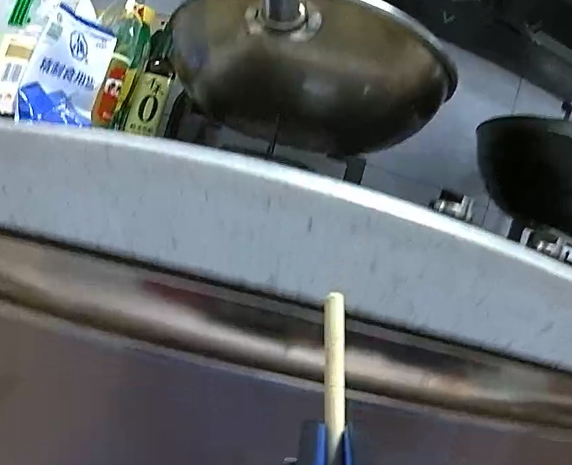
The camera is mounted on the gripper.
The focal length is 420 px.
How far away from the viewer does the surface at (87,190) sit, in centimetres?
15 centimetres

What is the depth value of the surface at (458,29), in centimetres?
64 centimetres

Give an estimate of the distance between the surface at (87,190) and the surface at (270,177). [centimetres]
7 centimetres

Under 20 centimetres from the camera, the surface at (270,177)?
Yes

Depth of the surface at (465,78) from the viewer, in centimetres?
70 centimetres

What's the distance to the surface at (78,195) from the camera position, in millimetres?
150 millimetres

